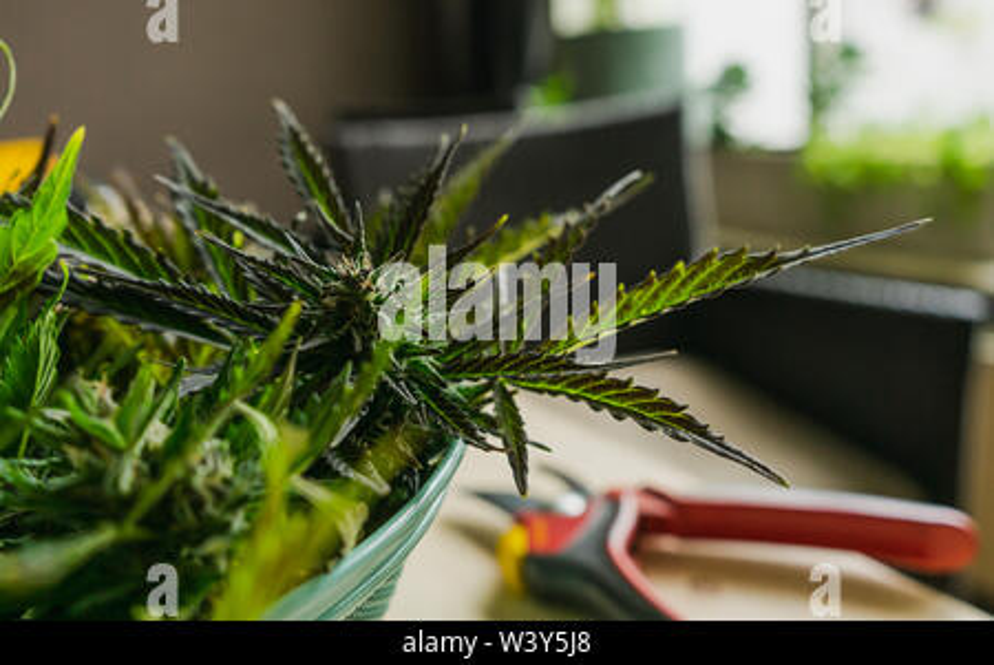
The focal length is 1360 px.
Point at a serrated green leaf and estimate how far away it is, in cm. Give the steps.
Location: (699, 283)
Edge pixels: (553, 345), (920, 222)
Apparent size = sqrt((920 - 553)^2 + (345 - 222)^2) = 387 px
True size: about 9.4 cm
Depth = focal length * true size / apparent size = 1360 * 9.4 / 387 = 33.0 cm
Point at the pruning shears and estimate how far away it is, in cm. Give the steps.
Location: (626, 515)
Edge pixels: (498, 546), (970, 524)
Apparent size = sqrt((970 - 498)^2 + (546 - 524)^2) = 473 px
True size: about 17.4 cm
Depth = focal length * true size / apparent size = 1360 * 17.4 / 473 = 50.0 cm
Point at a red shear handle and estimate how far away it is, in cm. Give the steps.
Location: (822, 526)
Edge pixels: (646, 509), (973, 540)
Apparent size = sqrt((973 - 646)^2 + (540 - 509)^2) = 328 px
True size: about 12.2 cm
Depth = focal length * true size / apparent size = 1360 * 12.2 / 328 = 50.6 cm
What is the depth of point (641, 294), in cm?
33.1
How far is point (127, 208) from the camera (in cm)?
41.7
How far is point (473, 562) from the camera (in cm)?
50.9
